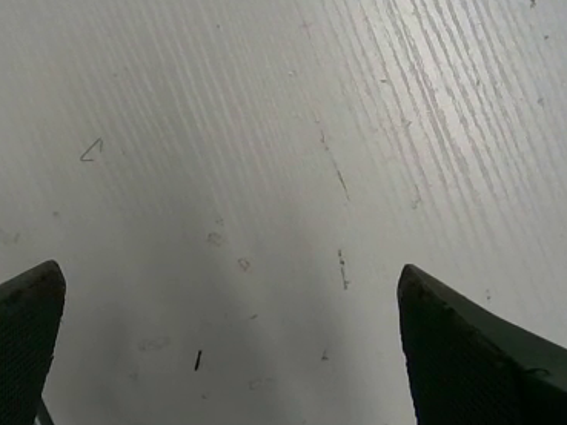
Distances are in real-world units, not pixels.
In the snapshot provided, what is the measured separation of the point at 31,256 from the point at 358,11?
0.549 ft

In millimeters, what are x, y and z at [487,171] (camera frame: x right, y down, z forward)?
(79, -16, 236)

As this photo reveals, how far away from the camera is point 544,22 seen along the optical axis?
228mm

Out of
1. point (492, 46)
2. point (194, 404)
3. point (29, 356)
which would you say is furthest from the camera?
point (194, 404)

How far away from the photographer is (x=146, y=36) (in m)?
0.236

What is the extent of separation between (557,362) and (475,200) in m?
0.154

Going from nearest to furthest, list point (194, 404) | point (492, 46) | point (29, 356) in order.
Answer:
point (29, 356) < point (492, 46) < point (194, 404)

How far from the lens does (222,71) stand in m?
0.236

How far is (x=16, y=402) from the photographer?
118mm

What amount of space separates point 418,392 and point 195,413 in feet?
0.486

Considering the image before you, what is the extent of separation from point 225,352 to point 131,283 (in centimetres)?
4.9

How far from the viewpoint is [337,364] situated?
0.249m

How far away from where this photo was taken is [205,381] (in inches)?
9.98

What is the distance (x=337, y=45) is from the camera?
233 millimetres

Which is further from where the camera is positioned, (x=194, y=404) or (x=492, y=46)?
(x=194, y=404)

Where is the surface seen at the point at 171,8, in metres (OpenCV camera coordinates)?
(-0.044, -0.080, 0.234)

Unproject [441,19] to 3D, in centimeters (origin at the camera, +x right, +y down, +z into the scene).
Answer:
(6.0, -7.3, 22.9)

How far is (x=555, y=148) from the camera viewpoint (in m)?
0.233

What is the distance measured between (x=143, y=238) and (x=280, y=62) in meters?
0.090

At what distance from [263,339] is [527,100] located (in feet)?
0.459

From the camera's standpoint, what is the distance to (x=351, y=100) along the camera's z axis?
23.5 cm

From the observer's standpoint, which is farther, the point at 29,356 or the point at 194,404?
the point at 194,404

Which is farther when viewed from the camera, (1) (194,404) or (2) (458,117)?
(1) (194,404)
